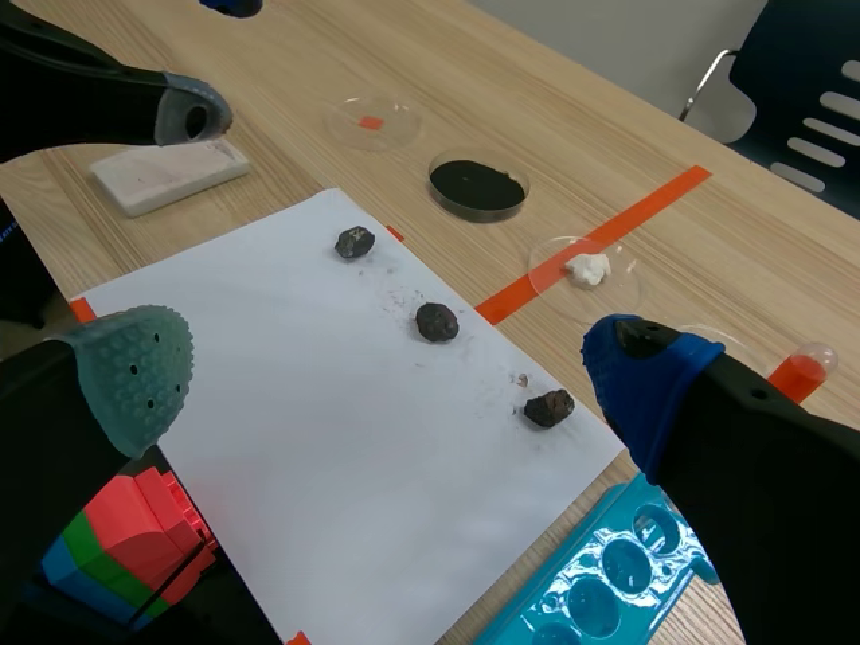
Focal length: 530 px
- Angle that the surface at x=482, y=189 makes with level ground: 3°
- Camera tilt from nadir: 39°
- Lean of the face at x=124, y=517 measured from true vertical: 77°
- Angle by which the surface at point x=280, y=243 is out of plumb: 89°
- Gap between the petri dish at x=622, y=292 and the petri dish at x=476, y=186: 36 mm
